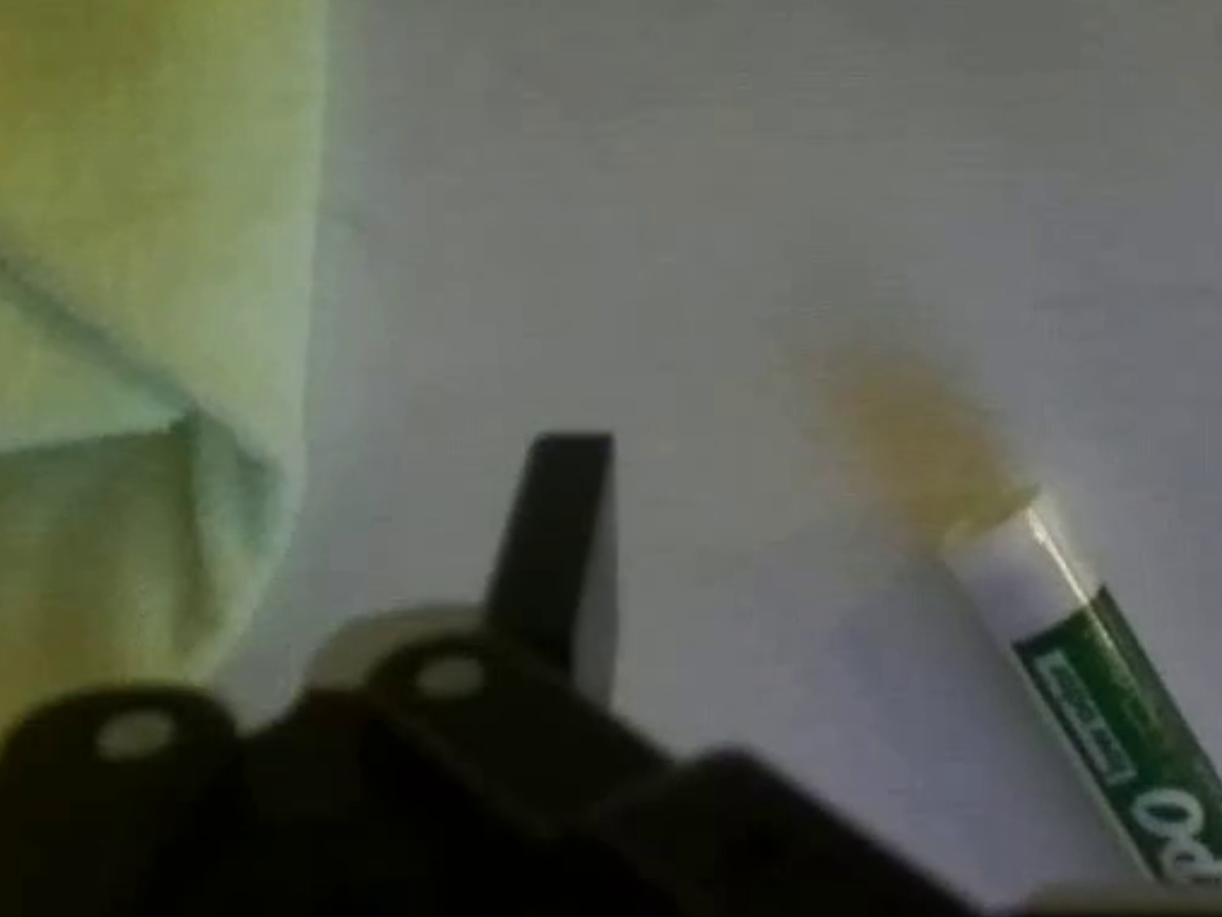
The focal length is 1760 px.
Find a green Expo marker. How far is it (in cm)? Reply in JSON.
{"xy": [1025, 576], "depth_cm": 26.4}
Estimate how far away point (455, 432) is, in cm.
27.8
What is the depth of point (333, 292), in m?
0.278
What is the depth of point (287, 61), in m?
0.262
